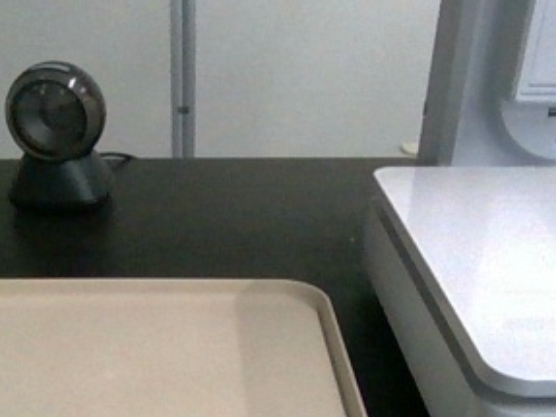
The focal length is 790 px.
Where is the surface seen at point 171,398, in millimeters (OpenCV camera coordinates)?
(-65, 116, 464)

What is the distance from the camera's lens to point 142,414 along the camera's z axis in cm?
44.8

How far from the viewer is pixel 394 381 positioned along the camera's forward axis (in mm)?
495

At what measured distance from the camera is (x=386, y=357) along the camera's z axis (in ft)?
1.707

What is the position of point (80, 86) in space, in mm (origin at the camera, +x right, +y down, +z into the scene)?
(-179, -110, 712)

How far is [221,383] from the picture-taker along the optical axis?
0.481m

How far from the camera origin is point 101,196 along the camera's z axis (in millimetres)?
747

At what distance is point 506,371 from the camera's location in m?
0.360

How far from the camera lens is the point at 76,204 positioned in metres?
0.724

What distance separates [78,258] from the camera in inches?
25.21

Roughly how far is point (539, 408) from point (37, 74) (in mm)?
525

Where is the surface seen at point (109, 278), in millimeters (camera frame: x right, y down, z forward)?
(-134, 55, 611)

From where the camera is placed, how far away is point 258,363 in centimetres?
50.2
